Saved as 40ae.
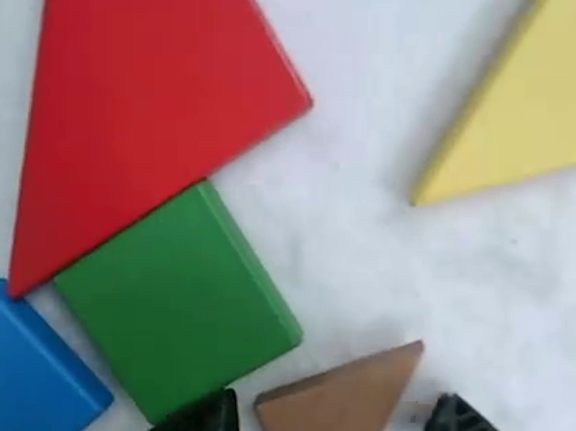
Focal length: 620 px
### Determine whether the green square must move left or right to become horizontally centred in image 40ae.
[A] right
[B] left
A

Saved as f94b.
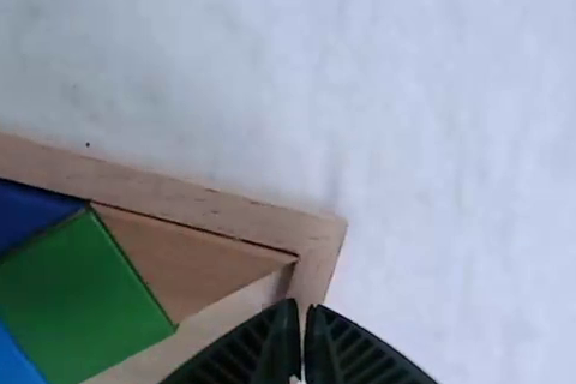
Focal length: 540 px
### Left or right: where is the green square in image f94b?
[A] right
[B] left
B

